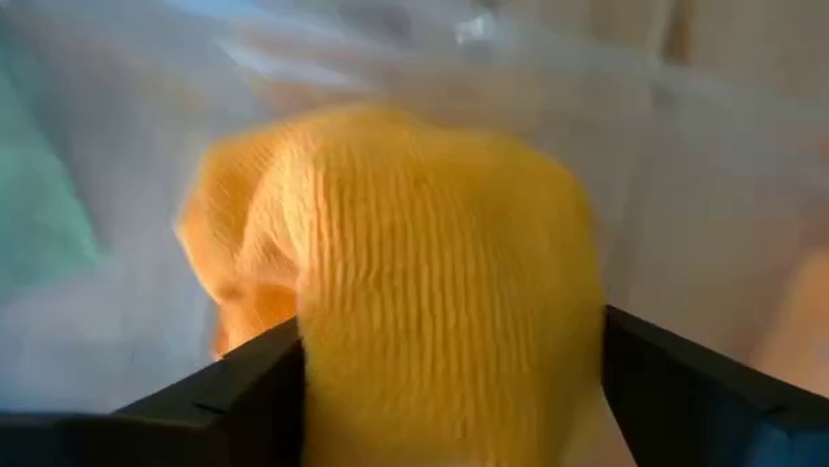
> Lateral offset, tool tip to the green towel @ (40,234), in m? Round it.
0.22 m left or so.
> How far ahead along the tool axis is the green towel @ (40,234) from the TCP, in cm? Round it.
13 cm from the fingertips.
